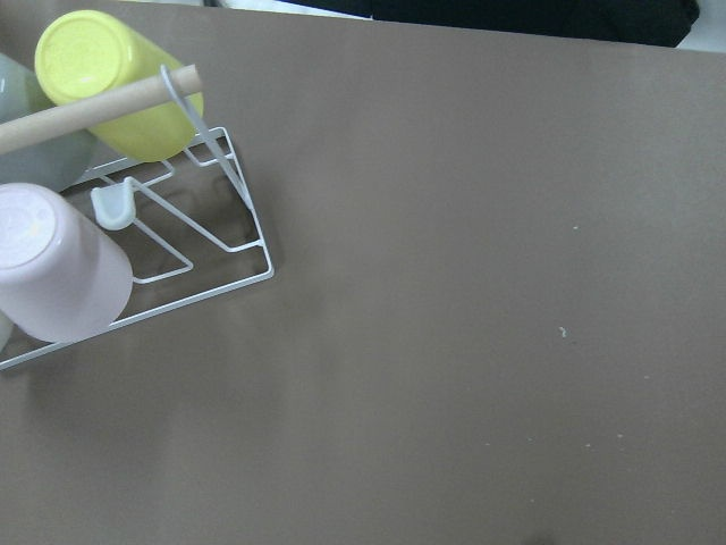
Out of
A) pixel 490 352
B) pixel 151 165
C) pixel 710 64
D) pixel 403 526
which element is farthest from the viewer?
pixel 710 64

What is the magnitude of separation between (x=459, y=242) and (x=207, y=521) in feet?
0.919

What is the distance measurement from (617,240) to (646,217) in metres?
0.032

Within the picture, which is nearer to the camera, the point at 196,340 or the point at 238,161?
the point at 196,340

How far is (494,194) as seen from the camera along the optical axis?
43.0 centimetres

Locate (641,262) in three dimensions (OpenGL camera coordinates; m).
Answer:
(0.220, 0.010, -0.418)

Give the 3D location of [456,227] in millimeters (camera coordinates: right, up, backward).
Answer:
(75, 38, -424)

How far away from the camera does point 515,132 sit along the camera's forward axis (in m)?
0.442

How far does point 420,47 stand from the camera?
18.07 inches

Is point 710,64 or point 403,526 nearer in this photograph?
point 403,526

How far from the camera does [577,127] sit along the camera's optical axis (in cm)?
44.3

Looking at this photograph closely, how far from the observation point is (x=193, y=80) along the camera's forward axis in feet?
0.796

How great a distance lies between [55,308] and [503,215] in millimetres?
320

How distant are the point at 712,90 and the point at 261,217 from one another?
40.1 centimetres

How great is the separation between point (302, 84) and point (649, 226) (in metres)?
0.309

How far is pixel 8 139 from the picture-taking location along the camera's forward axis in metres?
0.244

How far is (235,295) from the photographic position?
41.1 centimetres

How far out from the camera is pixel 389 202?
42.8 centimetres

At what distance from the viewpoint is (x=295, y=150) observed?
1.435 ft

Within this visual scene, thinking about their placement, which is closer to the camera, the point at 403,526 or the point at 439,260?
the point at 403,526

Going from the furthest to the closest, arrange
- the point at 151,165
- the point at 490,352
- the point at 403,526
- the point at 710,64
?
1. the point at 710,64
2. the point at 151,165
3. the point at 490,352
4. the point at 403,526

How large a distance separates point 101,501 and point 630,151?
19.40 inches

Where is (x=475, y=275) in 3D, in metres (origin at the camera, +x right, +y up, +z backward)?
(0.088, 0.000, -0.416)
